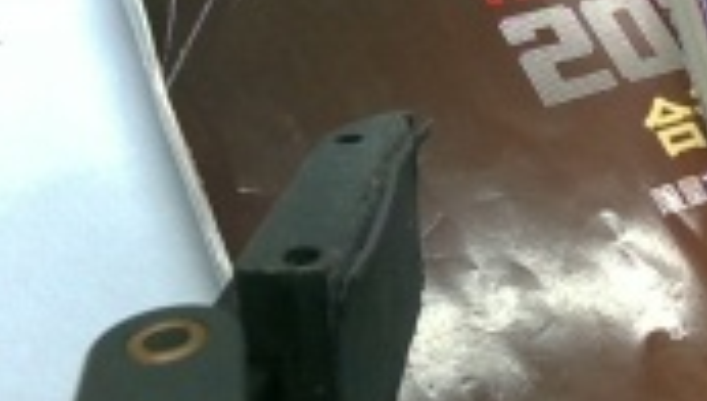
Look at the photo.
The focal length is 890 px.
Tell me the distance from the viewpoint to pixel (610, 337).
15.1 cm
Tell me the distance from the viewpoint to pixel (79, 296).
15.0 cm
Tell me the distance from the viewpoint to pixel (680, 296).
15.5 cm
Tell me the distance from the viewpoint to pixel (361, 296).
7.8 cm
Tell me the distance from the viewpoint to pixel (120, 292).
15.1 cm
